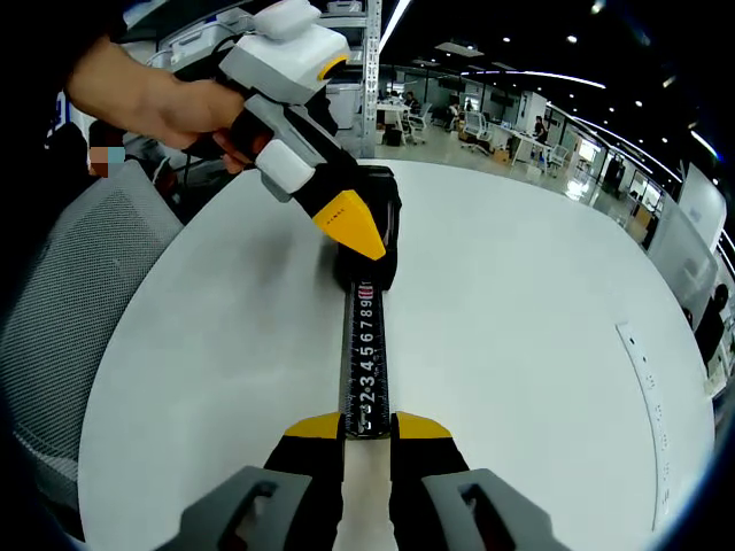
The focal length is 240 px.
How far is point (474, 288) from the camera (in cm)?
18.8
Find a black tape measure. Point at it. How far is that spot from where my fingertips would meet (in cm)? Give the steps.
Where the fingertips would meet: pixel (377, 403), depth ≈ 12.5 cm
Black tape measure: pixel (365, 401), depth ≈ 11.1 cm
Ahead = object depth - fingertip depth = 11.1 - 12.5 = -1.4 cm
Right of the fingertips ≈ -0.6 cm
Down from the fingertips ≈ -0.9 cm
Distance = sqrt(ahead^2 + right^2 + down^2) = sqrt((-1.4)^2 + (-0.6)^2 + (-0.9)^2) = 1.8 cm
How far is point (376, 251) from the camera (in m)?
0.15
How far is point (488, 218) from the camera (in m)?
0.27
